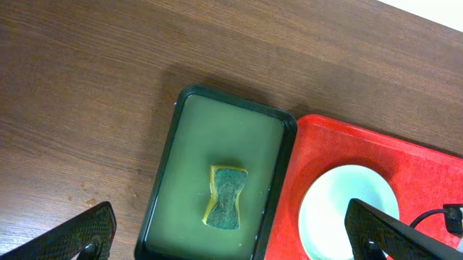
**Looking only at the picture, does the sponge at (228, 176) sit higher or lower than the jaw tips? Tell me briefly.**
The sponge at (228, 176) is higher in the picture.

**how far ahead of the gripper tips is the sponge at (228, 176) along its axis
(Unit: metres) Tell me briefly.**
About 0.219 metres, forward only.

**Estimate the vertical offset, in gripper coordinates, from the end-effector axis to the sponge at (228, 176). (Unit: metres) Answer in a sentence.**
The gripper should go 0.148 metres down.

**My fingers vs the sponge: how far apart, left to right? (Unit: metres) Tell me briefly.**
Roughly 0.005 metres to the left.

